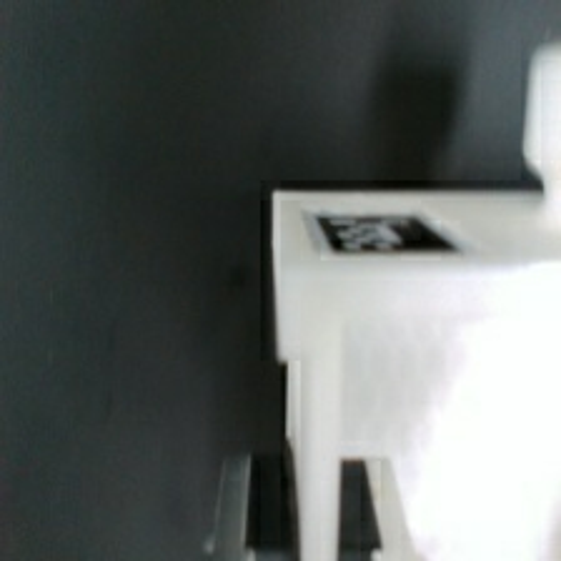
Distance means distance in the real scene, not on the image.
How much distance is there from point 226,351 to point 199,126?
1.22 inches

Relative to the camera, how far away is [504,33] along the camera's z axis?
0.09 metres

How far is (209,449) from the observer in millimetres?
100

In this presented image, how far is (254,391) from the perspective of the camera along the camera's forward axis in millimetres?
99

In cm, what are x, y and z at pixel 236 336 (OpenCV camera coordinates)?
(-1.2, 0.8, 9.7)

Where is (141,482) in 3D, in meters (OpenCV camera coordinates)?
(-0.036, 0.029, 0.099)

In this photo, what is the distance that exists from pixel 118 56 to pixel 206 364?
44 mm

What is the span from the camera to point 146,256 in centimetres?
9.2

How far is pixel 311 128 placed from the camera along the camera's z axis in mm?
92

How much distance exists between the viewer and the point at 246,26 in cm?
8.7

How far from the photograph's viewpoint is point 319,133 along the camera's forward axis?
0.09 meters

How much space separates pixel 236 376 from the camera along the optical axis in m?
0.10

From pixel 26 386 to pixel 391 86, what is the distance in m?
0.09

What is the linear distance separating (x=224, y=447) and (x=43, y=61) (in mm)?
63

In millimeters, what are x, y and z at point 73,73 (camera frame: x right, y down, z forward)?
(-45, -24, 85)

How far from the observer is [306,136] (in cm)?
9.2

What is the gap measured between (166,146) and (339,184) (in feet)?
0.13
